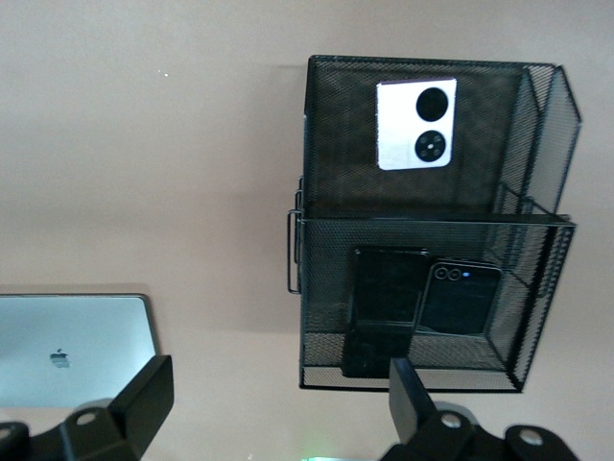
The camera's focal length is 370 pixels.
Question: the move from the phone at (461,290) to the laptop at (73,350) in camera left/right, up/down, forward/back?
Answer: left 51.8 centimeters; down 12.5 centimeters; forward 20.3 centimeters

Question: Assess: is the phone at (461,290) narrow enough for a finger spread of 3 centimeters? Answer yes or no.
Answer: no

